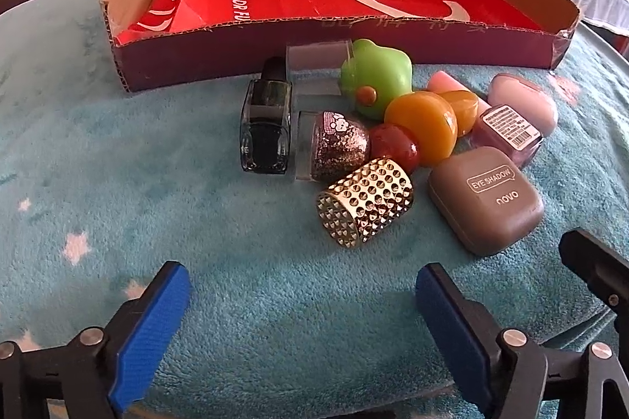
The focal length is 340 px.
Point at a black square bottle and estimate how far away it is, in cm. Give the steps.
Location: (265, 119)
Edge pixels: (241, 114), (290, 115)
Span in pixels = √((290 - 241)² + (115 - 114)²) = 49 px
Physical span ≈ 1.9 cm
Distance = focal length × physical span / span in pixels = 340 × 1.9 / 49 = 13.2 cm
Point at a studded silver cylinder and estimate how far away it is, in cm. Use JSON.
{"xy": [375, 194], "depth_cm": 11.7}
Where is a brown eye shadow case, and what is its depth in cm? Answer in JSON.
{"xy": [485, 199], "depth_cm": 12.3}
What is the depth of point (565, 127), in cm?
18.8
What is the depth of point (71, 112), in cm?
17.7
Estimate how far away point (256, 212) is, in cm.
13.7
